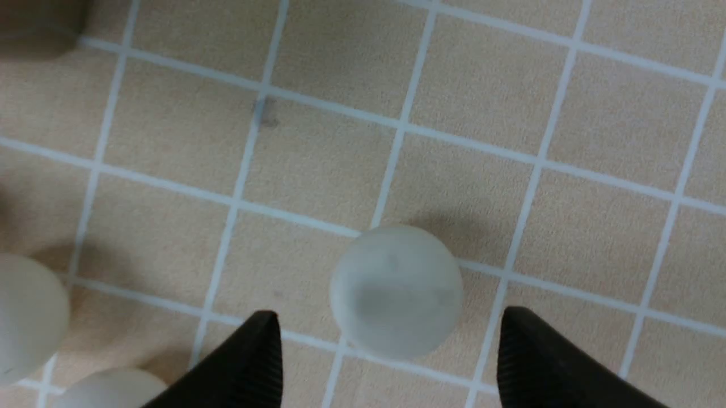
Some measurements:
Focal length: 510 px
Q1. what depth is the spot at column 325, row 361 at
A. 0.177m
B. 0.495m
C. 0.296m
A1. A

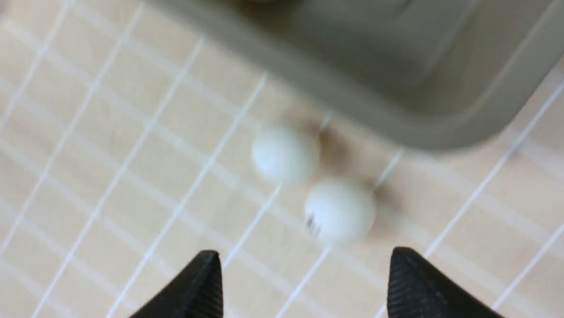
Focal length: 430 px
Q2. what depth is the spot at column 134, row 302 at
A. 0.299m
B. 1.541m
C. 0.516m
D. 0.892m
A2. A

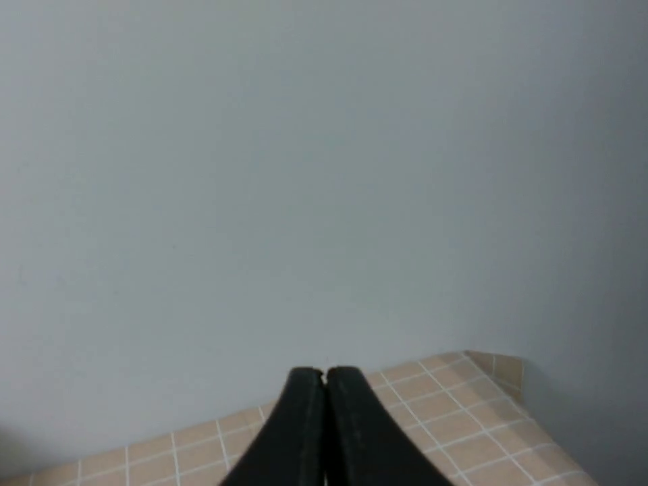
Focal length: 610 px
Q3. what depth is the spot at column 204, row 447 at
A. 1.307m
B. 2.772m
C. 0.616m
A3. C

